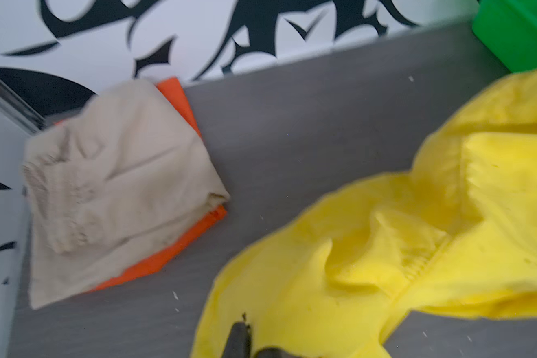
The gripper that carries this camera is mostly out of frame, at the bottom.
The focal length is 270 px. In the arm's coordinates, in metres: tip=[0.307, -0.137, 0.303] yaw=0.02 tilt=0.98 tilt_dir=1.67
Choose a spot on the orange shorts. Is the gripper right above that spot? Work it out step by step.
Orange shorts: pixel (169, 252)
Where the gripper would land: (272, 345)
Error right in the image ≈ -0.142 m
Error up in the image ≈ 0.113 m
Image right, in the arm's axes = (cos(yaw), sin(yaw)) = (cos(0.02), sin(0.02)) = (1.000, 0.020)
Image up, in the arm's axes = (-sin(yaw), cos(yaw)) = (-0.020, 1.000)
Move = error right × image right + error up × image up = -0.142 × (1.000, 0.020) + 0.113 × (-0.020, 1.000) = (-0.144, 0.110) m
Goal = tip + move = (0.307, -0.137) + (-0.144, 0.110) = (0.163, -0.027) m
Length of the move = √((-0.144)² + 0.110²) = 0.181 m
Lined up (within 0.02 m)? 0.181 ≥ 0.02, so no
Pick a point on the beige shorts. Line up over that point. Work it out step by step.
Beige shorts: pixel (110, 186)
Where the gripper would land: (272, 345)
Error right in the image ≈ -0.215 m
Error up in the image ≈ 0.186 m
Image right, in the arm's axes = (cos(yaw), sin(yaw)) = (cos(0.02), sin(0.02)) = (1.000, 0.020)
Image up, in the arm's axes = (-sin(yaw), cos(yaw)) = (-0.020, 1.000)
Move = error right × image right + error up × image up = -0.215 × (1.000, 0.020) + 0.186 × (-0.020, 1.000) = (-0.219, 0.182) m
Goal = tip + move = (0.307, -0.137) + (-0.219, 0.182) = (0.088, 0.045) m
Length of the move = √((-0.219)² + 0.182²) = 0.285 m
Lined up before moving (within 0.02 m)? 0.285 ≥ 0.02, so no
